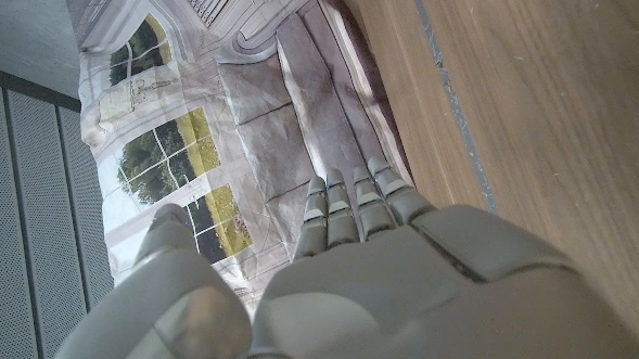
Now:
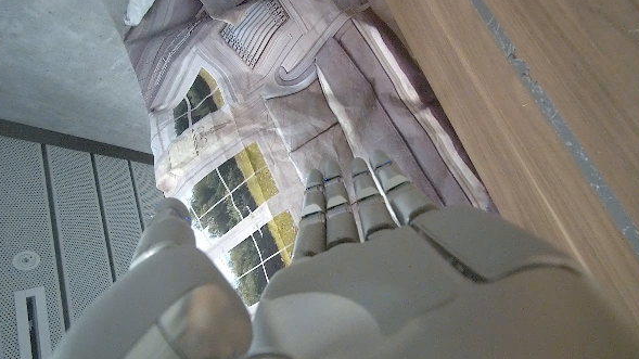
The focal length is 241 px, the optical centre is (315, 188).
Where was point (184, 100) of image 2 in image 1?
[126, 46]
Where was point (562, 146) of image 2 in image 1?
[467, 156]
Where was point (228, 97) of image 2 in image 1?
[177, 52]
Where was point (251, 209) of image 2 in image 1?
[188, 179]
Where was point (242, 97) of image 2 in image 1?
[193, 56]
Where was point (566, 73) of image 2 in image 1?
[474, 88]
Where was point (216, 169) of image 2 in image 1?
[153, 130]
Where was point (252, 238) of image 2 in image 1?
[187, 209]
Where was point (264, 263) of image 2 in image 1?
[197, 236]
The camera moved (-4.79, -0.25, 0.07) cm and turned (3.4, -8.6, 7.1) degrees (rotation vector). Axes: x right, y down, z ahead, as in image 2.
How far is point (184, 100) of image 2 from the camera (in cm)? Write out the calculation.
Same point in image 1: (126, 46)
Lens distortion: small, but non-square pixels can throw off triangulation
Depth ~ 82.2 cm
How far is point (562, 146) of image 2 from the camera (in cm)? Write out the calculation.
Same point in image 1: (467, 156)
Lens distortion: small
Without the rotation = (467, 156) rotated by (-3.4, 8.6, -7.1) degrees = (516, 145)
Disparity in x = 516 - 562 = -46 px
Pixels from centre = 516 - 315 = 201 px
Depth = (focal length * move right - pixels from centre * move ahead) / disparity = (241 * (-4.79) - 201 * 0.07) / (-46) = (-1154.39 - 14.07) / (-46) = -1168.46 / (-46) = 25.4 cm
